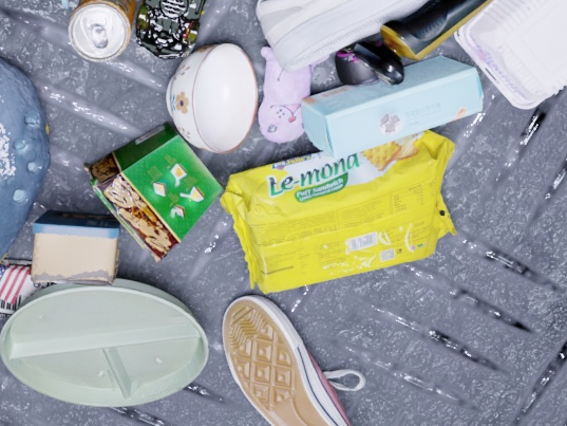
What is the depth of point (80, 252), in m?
0.965
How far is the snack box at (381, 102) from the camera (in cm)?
100.9
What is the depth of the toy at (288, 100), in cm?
103.7
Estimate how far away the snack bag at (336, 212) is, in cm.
103.5
